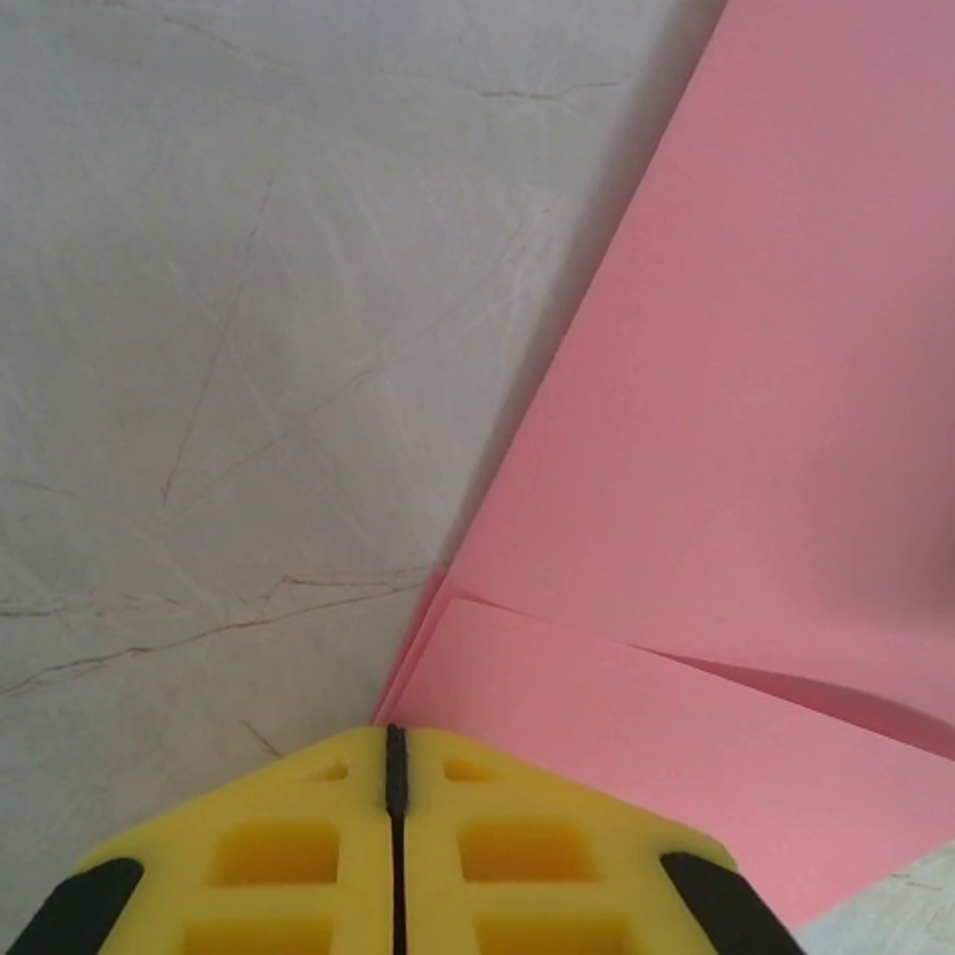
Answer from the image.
How far must the fingertips go to be at the paper at (772,479)?
It's 6.1 cm.
